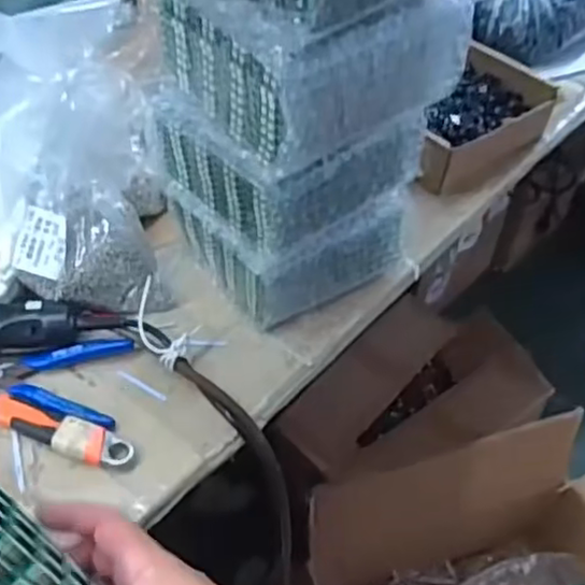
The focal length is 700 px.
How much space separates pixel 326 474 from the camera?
1060mm

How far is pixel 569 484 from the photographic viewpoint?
108.9 cm

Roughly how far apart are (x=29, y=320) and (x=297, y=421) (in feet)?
1.987

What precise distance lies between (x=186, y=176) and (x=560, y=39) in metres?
0.533

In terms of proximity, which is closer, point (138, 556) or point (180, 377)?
point (138, 556)

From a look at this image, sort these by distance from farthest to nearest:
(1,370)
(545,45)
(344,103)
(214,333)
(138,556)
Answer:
1. (545,45)
2. (214,333)
3. (1,370)
4. (344,103)
5. (138,556)

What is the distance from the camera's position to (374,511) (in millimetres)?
1117

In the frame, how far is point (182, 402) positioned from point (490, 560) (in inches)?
32.39

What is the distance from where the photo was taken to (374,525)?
3.683ft

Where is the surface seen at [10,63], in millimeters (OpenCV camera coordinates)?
(-292, -227, 742)

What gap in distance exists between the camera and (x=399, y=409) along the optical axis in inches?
46.76

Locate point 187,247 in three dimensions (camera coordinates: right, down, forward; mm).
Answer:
(-99, -37, 656)

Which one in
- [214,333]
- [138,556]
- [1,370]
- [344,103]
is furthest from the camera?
[214,333]

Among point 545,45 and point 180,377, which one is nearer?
point 180,377

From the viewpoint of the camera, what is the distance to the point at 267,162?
0.485 m

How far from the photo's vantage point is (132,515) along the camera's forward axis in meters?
0.471

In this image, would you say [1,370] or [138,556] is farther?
[1,370]

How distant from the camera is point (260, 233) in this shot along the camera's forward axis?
52.7 centimetres

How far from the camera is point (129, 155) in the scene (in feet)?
2.058

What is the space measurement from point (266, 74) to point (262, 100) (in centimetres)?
1.7

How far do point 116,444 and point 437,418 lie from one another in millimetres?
781

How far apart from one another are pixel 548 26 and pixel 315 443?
24.12 inches

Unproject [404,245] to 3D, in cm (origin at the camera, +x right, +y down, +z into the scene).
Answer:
(9.5, -3.5, 64.6)
